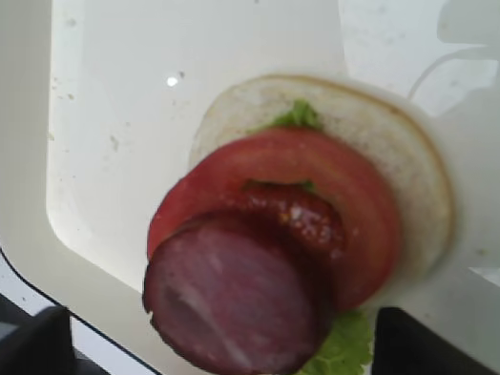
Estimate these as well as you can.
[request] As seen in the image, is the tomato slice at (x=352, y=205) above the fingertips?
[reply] Yes
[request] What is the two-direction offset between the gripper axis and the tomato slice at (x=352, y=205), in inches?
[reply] 1.3 in to the right and 1.3 in up
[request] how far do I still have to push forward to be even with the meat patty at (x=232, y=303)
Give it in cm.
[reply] About 1.8 cm
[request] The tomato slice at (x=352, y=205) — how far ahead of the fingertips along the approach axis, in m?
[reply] About 0.015 m
